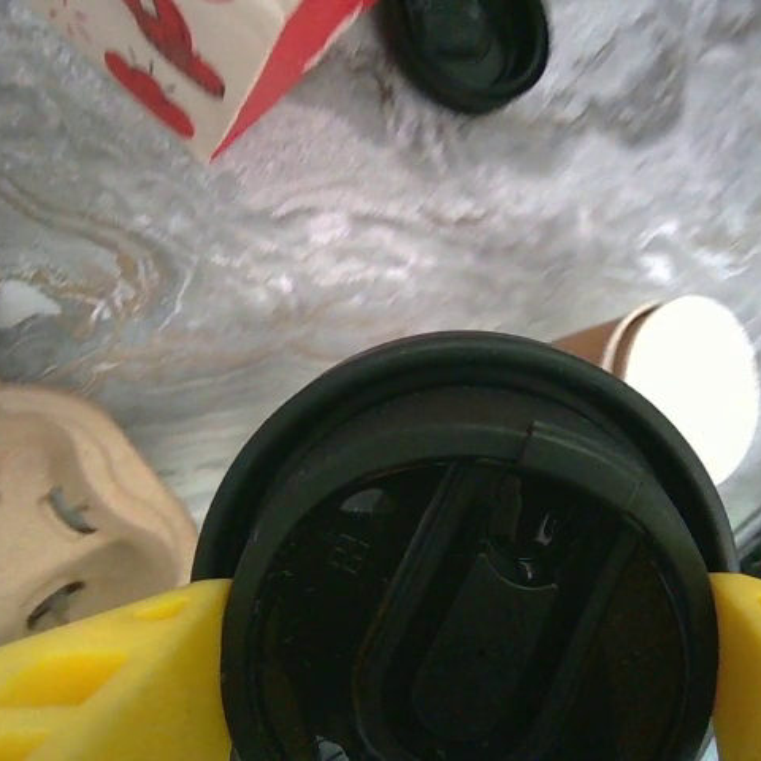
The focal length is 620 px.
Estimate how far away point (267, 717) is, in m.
0.084
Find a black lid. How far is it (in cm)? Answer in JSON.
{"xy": [452, 535], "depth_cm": 8.1}
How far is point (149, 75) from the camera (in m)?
0.239
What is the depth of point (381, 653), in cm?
8.2
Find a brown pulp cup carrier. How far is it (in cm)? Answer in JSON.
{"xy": [64, 530], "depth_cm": 22.9}
